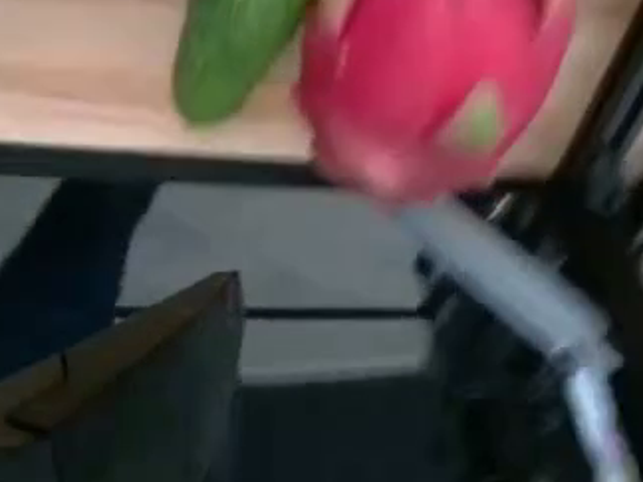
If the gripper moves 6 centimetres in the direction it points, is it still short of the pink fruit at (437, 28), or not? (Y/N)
Y
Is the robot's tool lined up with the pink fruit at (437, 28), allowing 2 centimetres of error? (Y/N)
N
